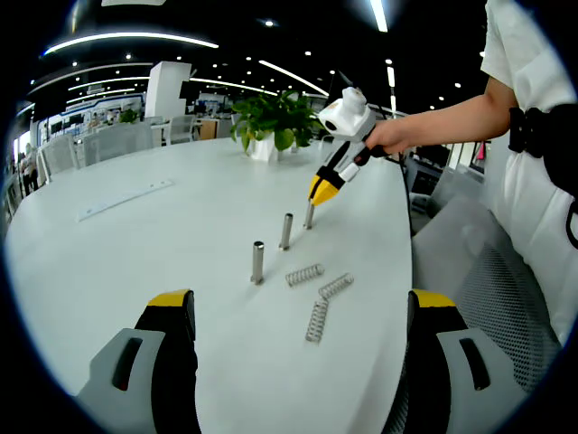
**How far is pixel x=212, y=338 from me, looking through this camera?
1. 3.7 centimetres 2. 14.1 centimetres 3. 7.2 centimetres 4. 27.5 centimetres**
2

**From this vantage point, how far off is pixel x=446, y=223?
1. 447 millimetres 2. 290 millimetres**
2

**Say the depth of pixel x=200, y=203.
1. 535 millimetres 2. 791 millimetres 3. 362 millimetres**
3

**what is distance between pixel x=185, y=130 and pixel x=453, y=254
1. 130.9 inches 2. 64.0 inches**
1

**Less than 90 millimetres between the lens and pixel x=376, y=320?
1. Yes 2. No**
2

